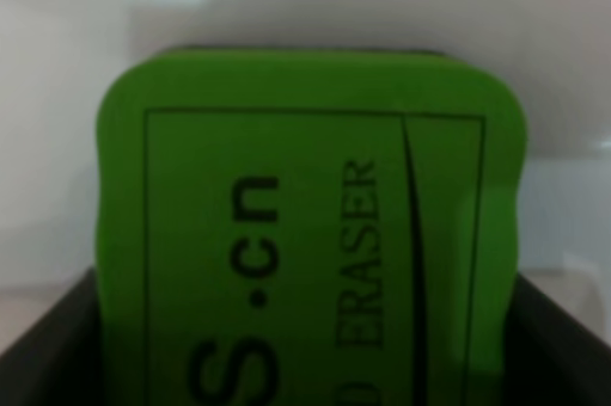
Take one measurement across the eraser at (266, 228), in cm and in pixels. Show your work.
Real size ≈ 5.5 cm
Endpoints: (98, 228), (517, 228)
Size in the image = 517 − 98 = 419 px
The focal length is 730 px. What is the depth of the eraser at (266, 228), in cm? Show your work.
Distance from the camera = focal length × real size ÷ size in the image = 730 × 5.5 ÷ 419 = 9.6 cm
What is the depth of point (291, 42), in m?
0.117
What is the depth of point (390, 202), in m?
0.096
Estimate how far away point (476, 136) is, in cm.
9.5
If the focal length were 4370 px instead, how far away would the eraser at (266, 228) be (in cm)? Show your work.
Distance from the camera = focal length × real size ÷ size in the image = 4370 × 5.5 ÷ 419 = 57.4 cm
